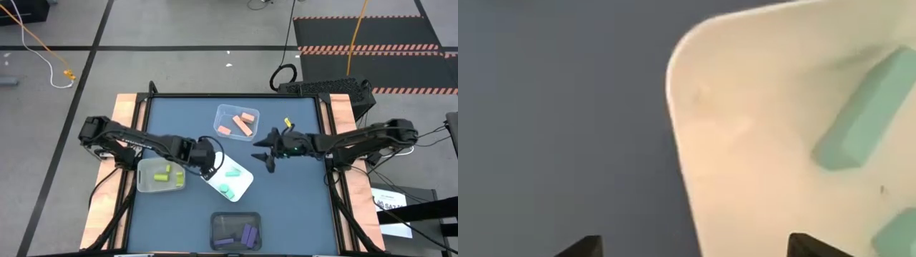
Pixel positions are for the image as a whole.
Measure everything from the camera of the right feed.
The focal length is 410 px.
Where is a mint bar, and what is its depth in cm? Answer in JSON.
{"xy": [869, 106], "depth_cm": 18.5}
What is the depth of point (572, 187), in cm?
21.4
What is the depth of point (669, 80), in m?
0.135
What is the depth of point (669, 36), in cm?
21.9
